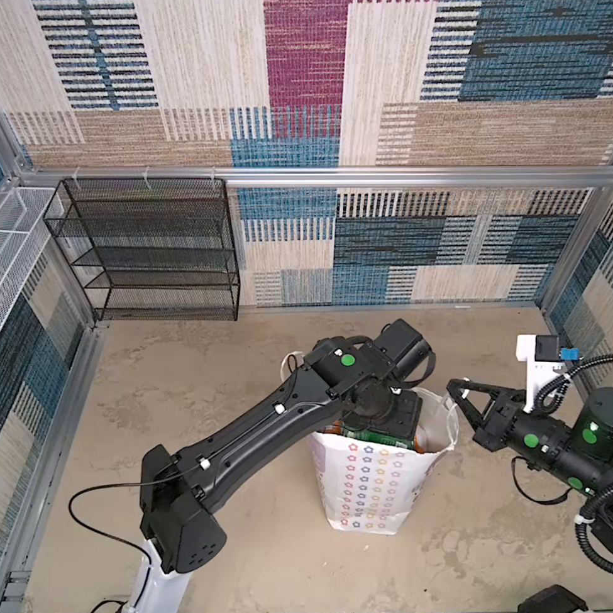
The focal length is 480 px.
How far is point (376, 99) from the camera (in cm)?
87.8
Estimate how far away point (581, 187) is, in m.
1.04
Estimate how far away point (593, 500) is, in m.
0.48
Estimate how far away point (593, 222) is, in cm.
107.9
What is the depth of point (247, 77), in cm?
83.6
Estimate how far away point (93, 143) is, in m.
0.92
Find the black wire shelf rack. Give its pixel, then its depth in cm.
(139, 248), 112.6 cm
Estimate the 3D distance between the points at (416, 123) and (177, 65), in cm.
44.7
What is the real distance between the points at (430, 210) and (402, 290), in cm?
23.9
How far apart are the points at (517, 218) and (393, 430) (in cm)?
70.9
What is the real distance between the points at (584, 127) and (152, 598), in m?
1.10
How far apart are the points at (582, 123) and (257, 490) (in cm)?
95.2
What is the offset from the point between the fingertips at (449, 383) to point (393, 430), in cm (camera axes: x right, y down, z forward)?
-6.8, 6.7, 3.2
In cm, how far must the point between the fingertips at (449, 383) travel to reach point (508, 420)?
11.1
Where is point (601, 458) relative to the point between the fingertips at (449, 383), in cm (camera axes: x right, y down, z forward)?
10.3, 6.5, -16.0
